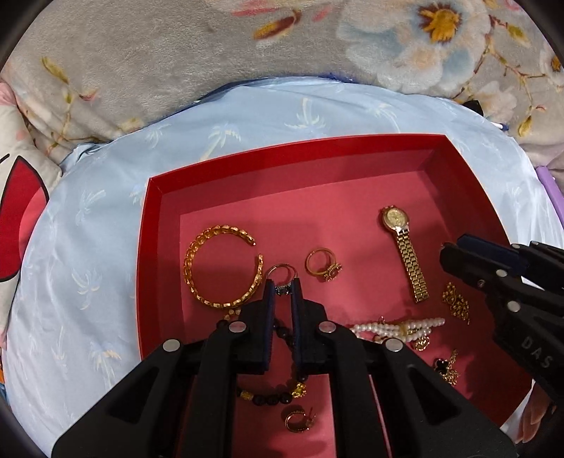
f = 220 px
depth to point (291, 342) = 11.9 centimeters
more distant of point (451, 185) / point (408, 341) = point (451, 185)
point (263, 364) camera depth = 6.7 centimeters
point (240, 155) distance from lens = 12.9 centimeters
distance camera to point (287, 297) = 13.5 centimeters
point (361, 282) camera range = 13.6 centimeters
